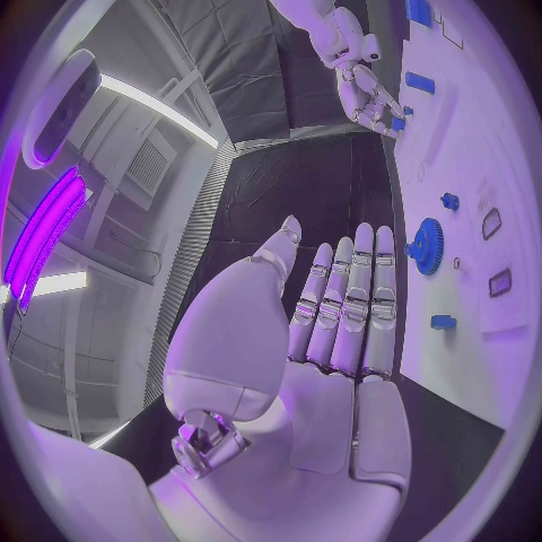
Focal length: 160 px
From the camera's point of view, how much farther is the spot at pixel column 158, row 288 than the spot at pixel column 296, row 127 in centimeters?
about 26.2 centimeters
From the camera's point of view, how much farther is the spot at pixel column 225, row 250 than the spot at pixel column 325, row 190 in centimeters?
about 22.6 centimeters
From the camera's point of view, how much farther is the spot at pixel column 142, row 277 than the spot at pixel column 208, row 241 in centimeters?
about 23.1 centimeters
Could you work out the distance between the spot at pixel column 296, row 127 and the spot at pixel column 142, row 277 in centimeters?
about 196.0 centimeters
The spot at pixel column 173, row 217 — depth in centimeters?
about 150.3 centimeters
